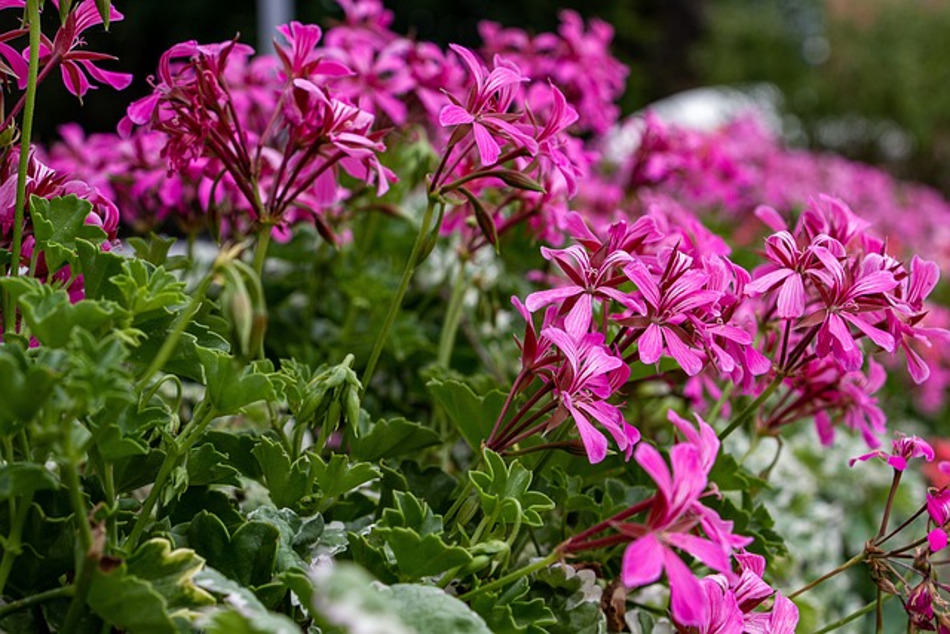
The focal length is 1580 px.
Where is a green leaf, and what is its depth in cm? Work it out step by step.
Location: (66, 315)
Edges: (23, 314), (123, 317)
Size in the image = sqrt((123 - 23)^2 + (317 - 314)^2) = 100 px
Actual size: about 2.9 cm
Depth = focal length * actual size / size in the image = 1580 * 2.9 / 100 = 45.8 cm
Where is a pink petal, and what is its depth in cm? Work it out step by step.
Location: (685, 591)
Edges: (668, 550), (695, 624)
Size in the image = sqrt((695 - 668)^2 + (624 - 550)^2) = 79 px
Actual size: about 2.1 cm
Depth = focal length * actual size / size in the image = 1580 * 2.1 / 79 = 42.0 cm
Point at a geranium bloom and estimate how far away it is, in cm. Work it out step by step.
Location: (677, 526)
Edges: (674, 618), (699, 420)
Size in the image = sqrt((699 - 674)^2 + (618 - 420)^2) = 200 px
Actual size: about 5.5 cm
Depth = focal length * actual size / size in the image = 1580 * 5.5 / 200 = 43.5 cm
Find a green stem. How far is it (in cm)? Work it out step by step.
Location: (400, 291)
Edges: (361, 391), (435, 201)
Size in the image = sqrt((435 - 361)^2 + (391 - 201)^2) = 204 px
Actual size: about 6.9 cm
Depth = focal length * actual size / size in the image = 1580 * 6.9 / 204 = 53.4 cm
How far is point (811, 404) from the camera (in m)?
0.657
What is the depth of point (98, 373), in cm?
42.2
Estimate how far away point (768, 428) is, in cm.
66.2
